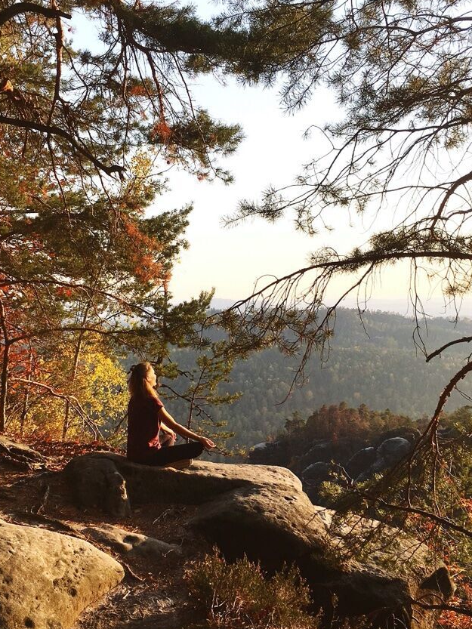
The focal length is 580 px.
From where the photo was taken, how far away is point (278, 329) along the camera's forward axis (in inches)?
187

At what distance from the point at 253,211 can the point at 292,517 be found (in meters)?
3.32

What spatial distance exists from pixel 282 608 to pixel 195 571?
2.38ft

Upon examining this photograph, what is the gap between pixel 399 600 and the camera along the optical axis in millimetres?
5725

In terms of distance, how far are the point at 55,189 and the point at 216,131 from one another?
4.64 m

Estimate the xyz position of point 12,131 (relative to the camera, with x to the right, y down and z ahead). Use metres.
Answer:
(-2.72, -2.23, 7.15)

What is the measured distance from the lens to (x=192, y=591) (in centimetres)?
445

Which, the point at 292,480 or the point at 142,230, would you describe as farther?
the point at 142,230

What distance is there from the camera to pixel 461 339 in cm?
412

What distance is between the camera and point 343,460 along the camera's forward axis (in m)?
48.1

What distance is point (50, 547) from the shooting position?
14.5 feet

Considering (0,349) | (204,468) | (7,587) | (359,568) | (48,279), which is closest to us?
(7,587)

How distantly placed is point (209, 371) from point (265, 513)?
641cm

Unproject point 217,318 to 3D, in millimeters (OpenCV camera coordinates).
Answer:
(-148, 34, 4726)

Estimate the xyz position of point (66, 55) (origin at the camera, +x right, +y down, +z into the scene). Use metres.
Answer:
(-1.99, -3.03, 6.91)

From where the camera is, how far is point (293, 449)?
54.7 metres

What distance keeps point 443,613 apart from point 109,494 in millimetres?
9881

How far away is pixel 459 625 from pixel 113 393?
14.7m

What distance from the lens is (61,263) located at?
1210cm

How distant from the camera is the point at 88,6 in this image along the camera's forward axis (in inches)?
228

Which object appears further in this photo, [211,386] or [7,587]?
[211,386]

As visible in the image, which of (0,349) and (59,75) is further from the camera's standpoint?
(0,349)

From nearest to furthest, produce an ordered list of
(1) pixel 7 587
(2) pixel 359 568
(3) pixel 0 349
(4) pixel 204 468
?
(1) pixel 7 587
(2) pixel 359 568
(4) pixel 204 468
(3) pixel 0 349
